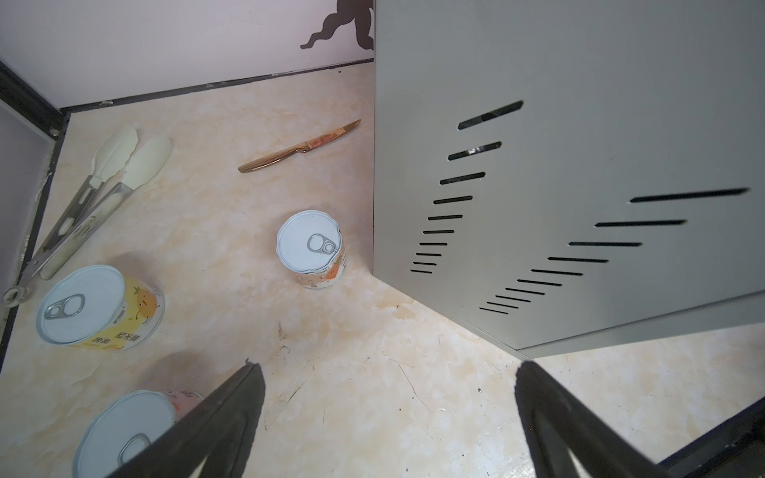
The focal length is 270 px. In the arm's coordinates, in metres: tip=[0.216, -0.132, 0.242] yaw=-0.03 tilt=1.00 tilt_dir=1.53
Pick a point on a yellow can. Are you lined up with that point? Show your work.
Yellow can: at (102, 311)
Spot straight below the gripper: (379, 392)
Error right in the image ≈ -0.274 m
Error up in the image ≈ 0.067 m
Image right, in the arm's axes = (cos(yaw), sin(yaw)) = (cos(-0.03), sin(-0.03)) = (1.000, -0.030)
Image up, in the arm's axes = (-sin(yaw), cos(yaw)) = (0.030, 1.000)
Move = error right × image right + error up × image up = -0.274 × (1.000, -0.030) + 0.067 × (0.030, 1.000) = (-0.272, 0.075) m
New position = tip + move = (0.216, -0.132) + (-0.272, 0.075) = (-0.056, -0.057) m
Length of the move = √((-0.272)² + 0.075²) = 0.282 m
Lined up (within 0.02 m)? 0.282 ≥ 0.02, so no
